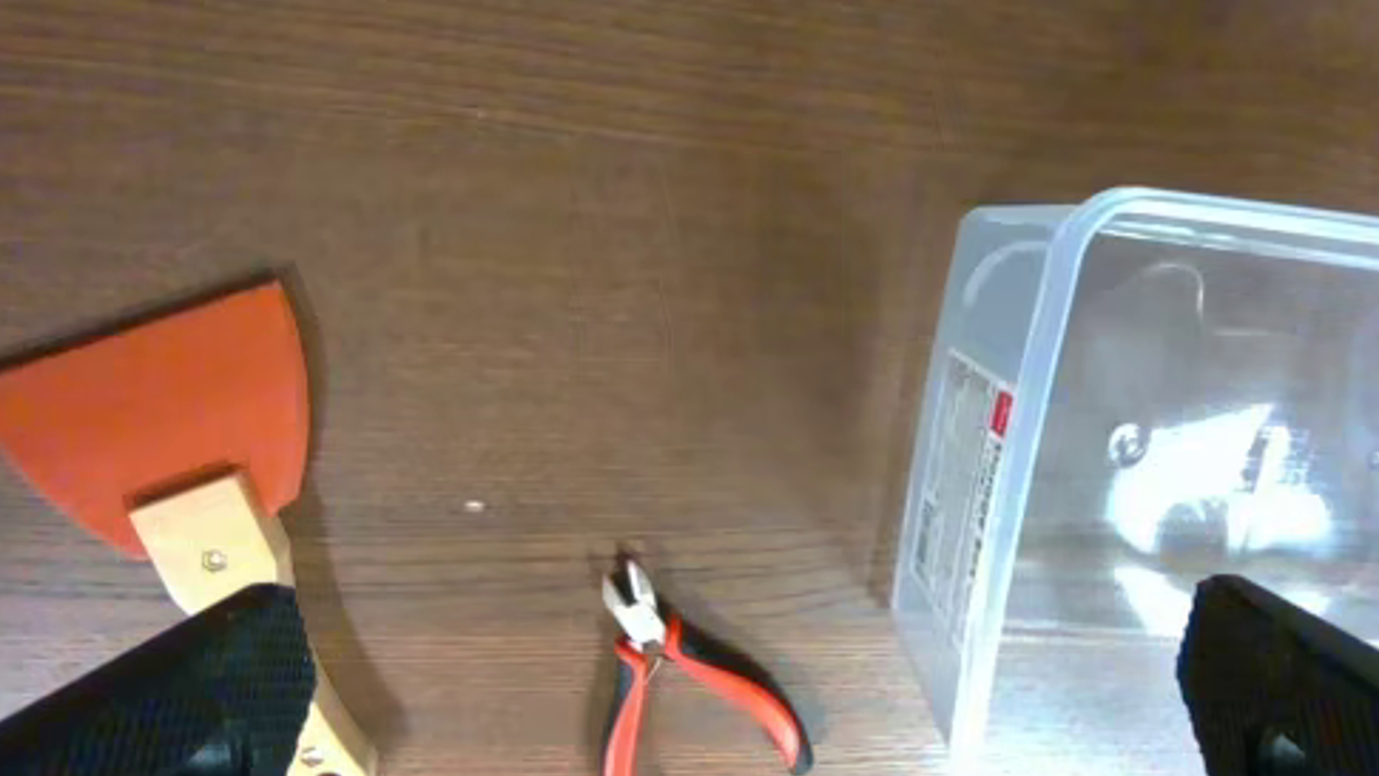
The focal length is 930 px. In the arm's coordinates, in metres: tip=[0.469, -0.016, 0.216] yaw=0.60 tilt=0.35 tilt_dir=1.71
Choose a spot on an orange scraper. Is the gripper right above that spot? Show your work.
Orange scraper: pixel (146, 424)
Where the gripper would land: (641, 308)
Offset right in the picture ≈ -0.156 m
Offset up in the picture ≈ -0.034 m
Picture right, in the arm's axes = (cos(yaw), sin(yaw)) = (cos(0.60), sin(0.60)) = (0.825, 0.565)
Picture up, in the arm's axes = (-sin(yaw), cos(yaw)) = (-0.565, 0.825)
Move = offset right × picture right + offset up × picture up = -0.156 × (0.825, 0.565) + (-0.034) × (-0.565, 0.825) = (-0.109, -0.116) m
Goal = tip + move = (0.469, -0.016) + (-0.109, -0.116) = (0.360, -0.132) m
Distance to move = √((-0.109)² + (-0.116)²) = 0.159 m
Lined up (within 0.02 m)? 0.159 ≥ 0.02, so no
